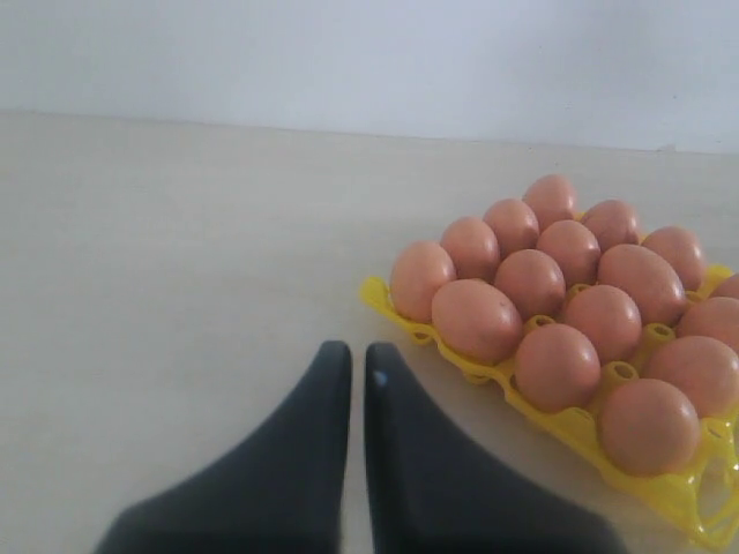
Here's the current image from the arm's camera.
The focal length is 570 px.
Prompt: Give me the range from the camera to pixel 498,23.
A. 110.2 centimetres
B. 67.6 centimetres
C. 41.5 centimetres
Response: C.

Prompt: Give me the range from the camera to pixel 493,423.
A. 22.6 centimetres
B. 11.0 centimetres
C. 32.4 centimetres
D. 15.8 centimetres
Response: A.

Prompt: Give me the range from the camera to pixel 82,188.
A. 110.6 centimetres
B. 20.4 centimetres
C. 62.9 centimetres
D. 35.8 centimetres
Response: D.

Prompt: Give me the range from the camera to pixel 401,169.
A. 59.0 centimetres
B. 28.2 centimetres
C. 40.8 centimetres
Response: C.

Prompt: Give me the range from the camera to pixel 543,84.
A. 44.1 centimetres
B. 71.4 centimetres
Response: A.

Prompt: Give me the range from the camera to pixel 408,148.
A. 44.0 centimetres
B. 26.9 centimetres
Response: A.

